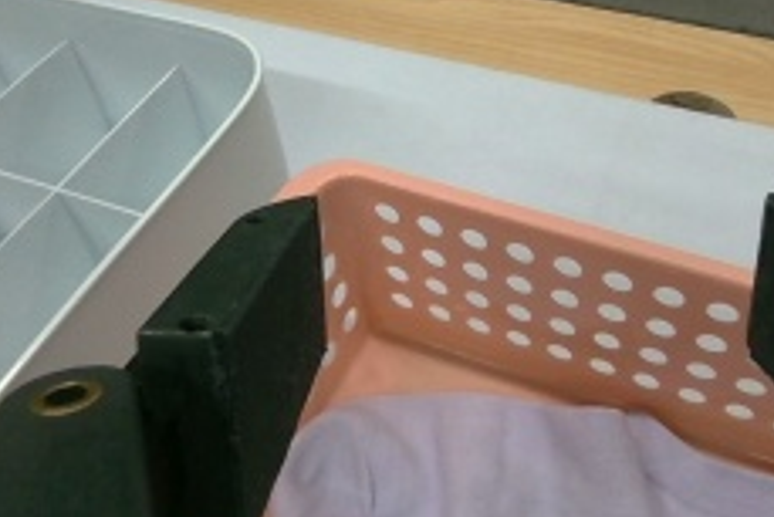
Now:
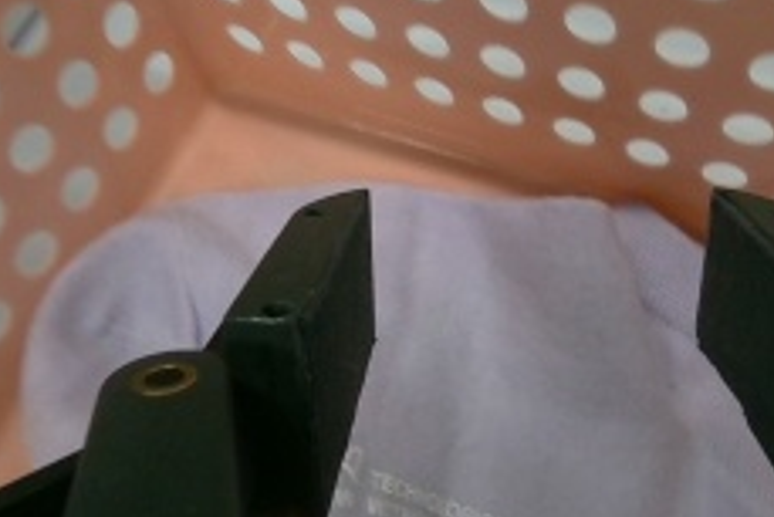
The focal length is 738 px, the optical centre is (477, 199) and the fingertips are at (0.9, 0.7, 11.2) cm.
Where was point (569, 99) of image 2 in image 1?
[599, 349]
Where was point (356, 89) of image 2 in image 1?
[465, 333]
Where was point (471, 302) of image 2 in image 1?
[540, 470]
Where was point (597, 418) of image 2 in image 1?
out of view
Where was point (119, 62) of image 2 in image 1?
[334, 316]
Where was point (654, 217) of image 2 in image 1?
[652, 421]
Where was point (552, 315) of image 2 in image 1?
[590, 479]
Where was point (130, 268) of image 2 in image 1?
[329, 442]
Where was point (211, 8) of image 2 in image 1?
[385, 284]
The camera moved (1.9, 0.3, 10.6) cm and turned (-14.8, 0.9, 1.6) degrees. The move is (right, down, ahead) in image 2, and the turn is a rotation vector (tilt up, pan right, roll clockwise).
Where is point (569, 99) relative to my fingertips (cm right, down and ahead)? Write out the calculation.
Same point in image 1: (599, 349)
Lens distortion: small
Without the rotation = (599, 349) rotated by (14.8, -0.9, -1.6) degrees = (586, 153)
Parallax in y = 153 - 99 = 54 px
Pixels from centre = 153 - 199 = -46 px
Depth = (focal length × move down - pixels from centre × move ahead) / parallax = (738 × 0.3 - (-46) × 10.6) / 54 = (221.4 - (-487.6)) / 54 = 709 / 54 = 13.1 cm
Right of the camera = (x - centre x) × depth / focal length = (569 - 477) × 13.1 / 738 = 1.6 cm
Down from the camera = (y - centre y) × depth / focal length = (99 - 199) × 13.1 / 738 = -1.8 cm
Offset = (right, down, depth) - fingertips = (1.6, -1.8, 13.1) - (0.9, 0.7, 11.2) = (0.7, -2.5, 1.9) cm
Would closing now pinch that exact spot? no
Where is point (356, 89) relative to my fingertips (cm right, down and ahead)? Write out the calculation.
Same point in image 1: (465, 333)
Lens distortion: small
Without the rotation = (465, 333) rotated by (14.8, -0.9, -1.6) degrees = (455, 141)
Parallax in x = 455 - 356 = 99 px
Pixels from centre = 455 - 477 = -22 px
Depth = (focal length × move right - pixels from centre × move ahead) / parallax = (738 × 1.9 - (-22) × 10.6) / 99 = (1402.2 - (-233.2)) / 99 = 1635.4 / 99 = 16.5 cm
Right of the camera = (x - centre x) × depth / focal length = (356 - 477) × 16.5 / 738 = -2.7 cm
Down from the camera = (y - centre y) × depth / focal length = (89 - 199) × 16.5 / 738 = -2.5 cm
Offset = (right, down, depth) - fingertips = (-2.7, -2.5, 16.5) - (0.9, 0.7, 11.2) = (-3.6, -3.2, 5.3) cm
Would closing now pinch that exact spot? no
